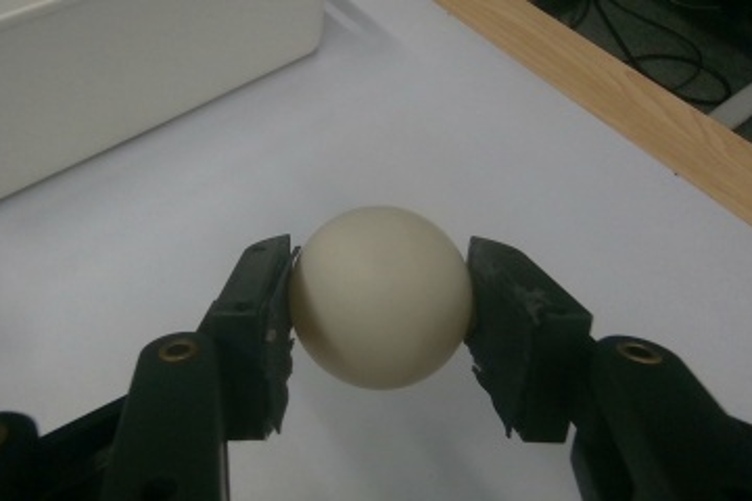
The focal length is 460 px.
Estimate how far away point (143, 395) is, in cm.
6.3
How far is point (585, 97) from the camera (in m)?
0.347
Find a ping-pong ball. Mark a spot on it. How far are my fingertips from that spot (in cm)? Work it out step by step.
Where the fingertips would meet: at (369, 276), depth ≈ 11.2 cm
Ping-pong ball: at (379, 287), depth ≈ 8.9 cm
Ahead = object depth − fingertip depth = 8.9 − 11.2 = -2.3 cm
Right of the fingertips ≈ 0.0 cm
Down from the fingertips ≈ 0.1 cm
Straight-line distance = √(ahead² + right² + down²) = √((-2.3)² + 0.0² + 0.1²) = 2.3 cm
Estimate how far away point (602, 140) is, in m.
0.301
